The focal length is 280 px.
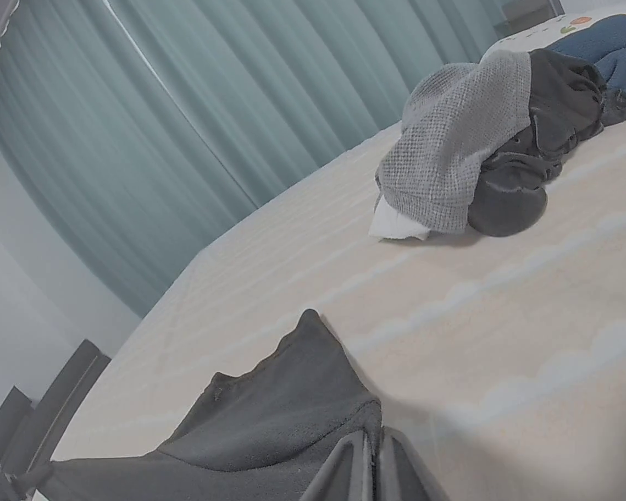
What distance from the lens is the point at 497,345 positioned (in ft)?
0.398

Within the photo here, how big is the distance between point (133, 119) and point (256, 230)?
1.264 metres

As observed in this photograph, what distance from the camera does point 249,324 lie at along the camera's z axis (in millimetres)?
340

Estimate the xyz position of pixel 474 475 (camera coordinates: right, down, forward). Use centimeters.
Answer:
(6.2, 9.1, 8.1)

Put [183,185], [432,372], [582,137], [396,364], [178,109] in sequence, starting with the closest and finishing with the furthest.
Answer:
[432,372] → [396,364] → [582,137] → [178,109] → [183,185]

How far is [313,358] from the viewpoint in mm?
191

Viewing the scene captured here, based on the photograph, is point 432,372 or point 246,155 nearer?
point 432,372

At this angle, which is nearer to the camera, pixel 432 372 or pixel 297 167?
pixel 432 372

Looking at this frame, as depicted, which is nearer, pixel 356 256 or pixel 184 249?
pixel 356 256

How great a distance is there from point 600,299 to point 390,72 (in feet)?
4.592

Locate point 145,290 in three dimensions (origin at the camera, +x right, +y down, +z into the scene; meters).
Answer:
(-1.346, 0.286, 2.149)

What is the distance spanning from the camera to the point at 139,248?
1937 millimetres

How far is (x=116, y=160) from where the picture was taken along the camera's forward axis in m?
1.610

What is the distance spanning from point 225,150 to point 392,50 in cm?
95.7

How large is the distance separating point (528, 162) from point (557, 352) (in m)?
0.164

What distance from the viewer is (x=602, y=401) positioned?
0.216ft

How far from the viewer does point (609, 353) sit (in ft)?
0.250

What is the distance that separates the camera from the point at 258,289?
1.369 feet

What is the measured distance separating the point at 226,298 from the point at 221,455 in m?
0.350

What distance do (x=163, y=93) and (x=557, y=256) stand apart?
1799 millimetres

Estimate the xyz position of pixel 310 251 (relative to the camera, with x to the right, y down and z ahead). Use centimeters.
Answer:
(-0.3, 0.1, 40.4)

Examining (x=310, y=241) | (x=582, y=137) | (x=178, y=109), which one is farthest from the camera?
(x=178, y=109)

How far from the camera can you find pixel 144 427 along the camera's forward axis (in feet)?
1.021
